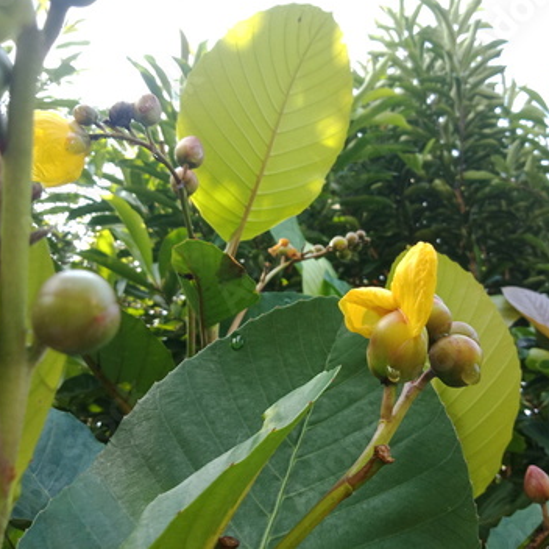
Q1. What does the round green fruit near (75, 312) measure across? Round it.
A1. approx. 2cm

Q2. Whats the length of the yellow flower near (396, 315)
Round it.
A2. approx. 5cm

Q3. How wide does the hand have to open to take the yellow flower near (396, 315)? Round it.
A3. approx. 3cm

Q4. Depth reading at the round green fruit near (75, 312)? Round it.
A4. approx. 27cm

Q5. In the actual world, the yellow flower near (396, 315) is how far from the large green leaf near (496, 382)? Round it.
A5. approx. 14cm

